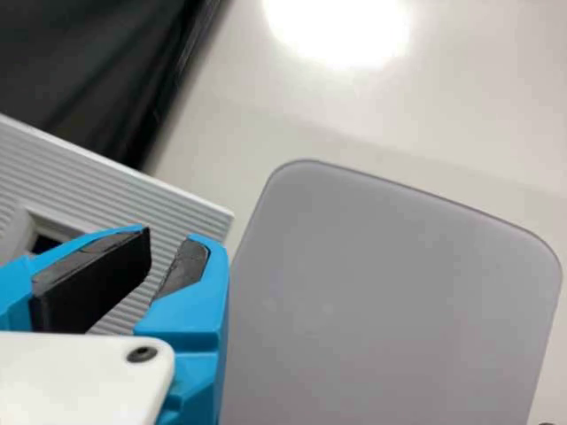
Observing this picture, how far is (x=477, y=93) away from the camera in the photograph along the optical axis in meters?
0.846

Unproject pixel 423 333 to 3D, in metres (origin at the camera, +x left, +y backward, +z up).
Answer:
(-0.114, -0.325, -0.098)

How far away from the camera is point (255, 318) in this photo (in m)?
0.345

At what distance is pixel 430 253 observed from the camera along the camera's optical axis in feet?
1.105

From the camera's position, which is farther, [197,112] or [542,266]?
[197,112]

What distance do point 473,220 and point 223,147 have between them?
2.140 ft

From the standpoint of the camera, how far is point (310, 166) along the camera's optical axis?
0.364 meters

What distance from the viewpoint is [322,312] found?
33.9 cm

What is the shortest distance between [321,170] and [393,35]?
0.682m

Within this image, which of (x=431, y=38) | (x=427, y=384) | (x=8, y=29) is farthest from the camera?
(x=431, y=38)

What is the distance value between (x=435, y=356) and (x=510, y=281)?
3.39 inches

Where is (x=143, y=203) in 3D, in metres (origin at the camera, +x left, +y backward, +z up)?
(0.158, -0.450, 0.010)

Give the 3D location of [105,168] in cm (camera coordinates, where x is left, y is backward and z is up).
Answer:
(19.6, -44.3, 4.8)

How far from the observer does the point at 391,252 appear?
0.341 metres

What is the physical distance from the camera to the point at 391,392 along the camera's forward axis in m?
0.320

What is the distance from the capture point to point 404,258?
1.111 feet

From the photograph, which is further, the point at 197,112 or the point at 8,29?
the point at 197,112

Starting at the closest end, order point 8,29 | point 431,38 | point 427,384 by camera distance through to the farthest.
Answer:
1. point 427,384
2. point 8,29
3. point 431,38

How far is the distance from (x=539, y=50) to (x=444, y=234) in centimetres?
74.5

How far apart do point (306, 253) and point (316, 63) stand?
26.73 inches

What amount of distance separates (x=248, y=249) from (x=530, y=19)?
885mm

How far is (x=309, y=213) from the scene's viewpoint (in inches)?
14.08
